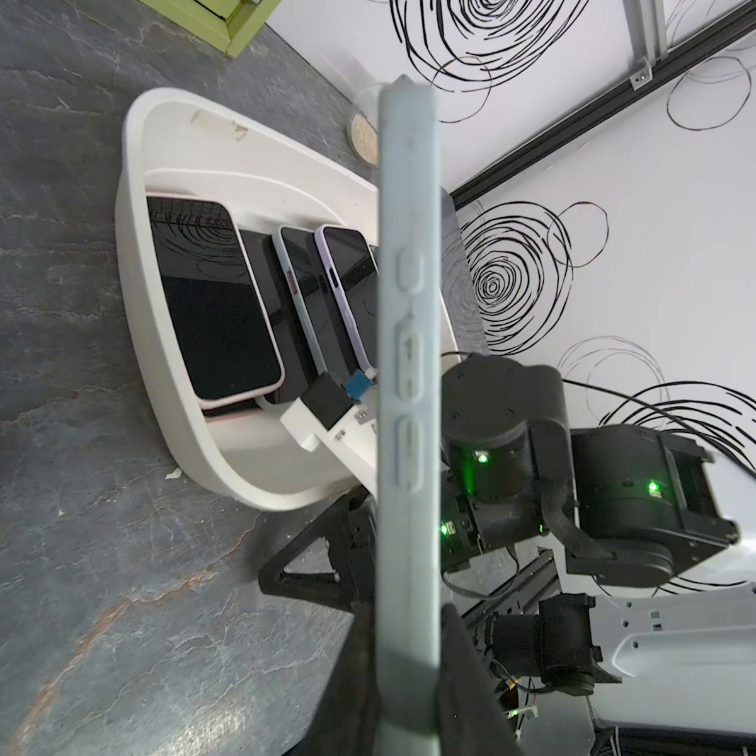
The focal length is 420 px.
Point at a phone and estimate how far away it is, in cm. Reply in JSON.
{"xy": [213, 297], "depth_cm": 31.0}
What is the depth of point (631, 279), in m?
0.77
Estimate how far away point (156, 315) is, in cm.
22.7
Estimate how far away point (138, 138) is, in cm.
24.5
